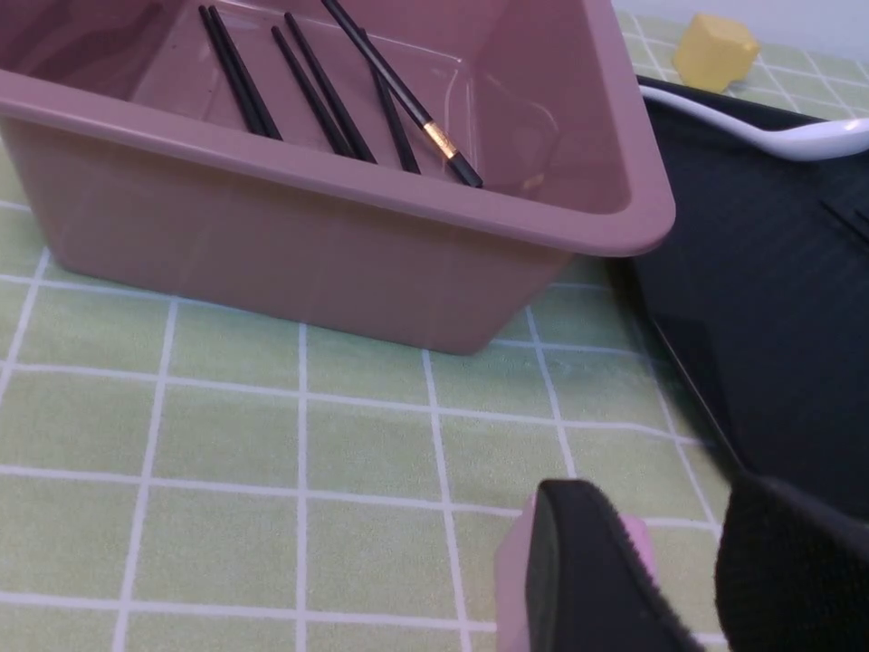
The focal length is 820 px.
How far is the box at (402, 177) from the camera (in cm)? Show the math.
Actual size ≈ 20.5 cm
Opposite edges: (18, 177), (666, 177)
Size in pixels = 666 − 18 = 648 px
Depth = focal length × actual size ÷ size in pixels = 820 × 20.5 ÷ 648 = 25.9 cm
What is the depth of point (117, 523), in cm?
24.2
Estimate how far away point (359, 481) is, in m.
0.27
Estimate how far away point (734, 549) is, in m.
0.11
